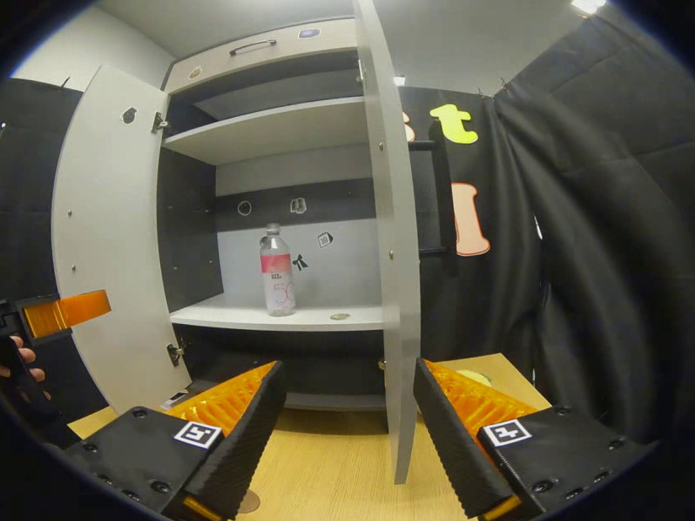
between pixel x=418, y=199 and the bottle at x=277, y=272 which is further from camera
The more distant is pixel x=418, y=199.
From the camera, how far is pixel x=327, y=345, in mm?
I'd estimate 685 millimeters.
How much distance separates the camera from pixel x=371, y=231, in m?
The camera is 0.68 meters from pixel x=371, y=231.
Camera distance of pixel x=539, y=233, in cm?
I'd say 86 centimeters.
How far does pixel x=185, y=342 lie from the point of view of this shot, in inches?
I'd say 20 inches.
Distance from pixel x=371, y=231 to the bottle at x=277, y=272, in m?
Looks like 0.29 meters.
